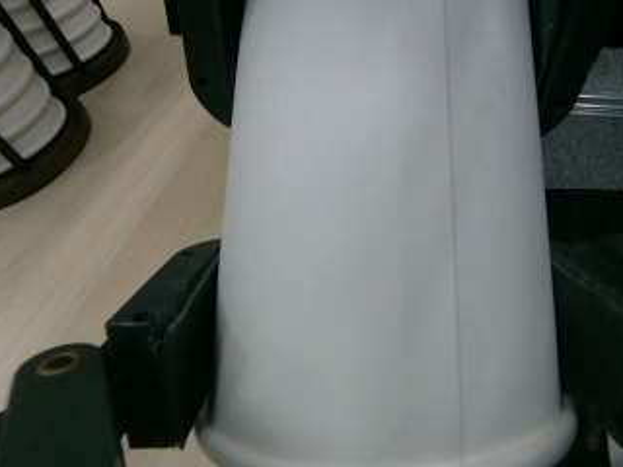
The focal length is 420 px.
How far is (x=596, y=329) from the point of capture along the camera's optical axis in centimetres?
7.0

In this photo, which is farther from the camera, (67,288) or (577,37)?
(67,288)

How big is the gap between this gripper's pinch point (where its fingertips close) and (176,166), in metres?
0.176

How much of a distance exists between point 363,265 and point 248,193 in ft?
0.081

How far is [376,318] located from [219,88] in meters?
0.067

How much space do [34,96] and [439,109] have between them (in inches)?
10.44

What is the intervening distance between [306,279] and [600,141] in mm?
1195

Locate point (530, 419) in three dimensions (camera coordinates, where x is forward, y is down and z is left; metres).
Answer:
(0.067, 0.031, -0.036)

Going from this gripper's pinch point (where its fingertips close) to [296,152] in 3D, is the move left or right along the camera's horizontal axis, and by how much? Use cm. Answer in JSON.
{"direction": "left", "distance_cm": 2.0}

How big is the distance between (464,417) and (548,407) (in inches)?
0.70

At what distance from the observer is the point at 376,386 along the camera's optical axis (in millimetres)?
64

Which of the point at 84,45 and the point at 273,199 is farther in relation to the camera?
the point at 84,45

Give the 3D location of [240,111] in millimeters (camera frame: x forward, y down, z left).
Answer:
(81, -23, 13)

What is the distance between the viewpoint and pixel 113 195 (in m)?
0.247

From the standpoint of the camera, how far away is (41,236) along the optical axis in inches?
9.40

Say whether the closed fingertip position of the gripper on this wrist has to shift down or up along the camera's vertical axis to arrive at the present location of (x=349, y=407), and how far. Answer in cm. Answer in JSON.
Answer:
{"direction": "down", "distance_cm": 1.9}

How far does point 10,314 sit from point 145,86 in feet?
0.578

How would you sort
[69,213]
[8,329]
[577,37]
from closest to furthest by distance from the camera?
[577,37], [8,329], [69,213]

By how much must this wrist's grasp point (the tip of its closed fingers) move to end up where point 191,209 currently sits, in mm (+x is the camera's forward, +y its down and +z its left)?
(117, -20, 81)

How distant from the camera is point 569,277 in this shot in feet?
0.251

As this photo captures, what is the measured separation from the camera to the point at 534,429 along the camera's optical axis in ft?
0.220

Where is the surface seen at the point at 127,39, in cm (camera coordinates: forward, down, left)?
(34.5, -15.4, 14.5)

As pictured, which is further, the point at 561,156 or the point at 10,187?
the point at 561,156

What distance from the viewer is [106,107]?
0.991ft

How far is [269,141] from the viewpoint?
74mm

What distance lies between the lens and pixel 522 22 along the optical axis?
0.238 feet

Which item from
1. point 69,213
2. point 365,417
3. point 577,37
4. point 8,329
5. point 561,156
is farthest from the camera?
point 561,156
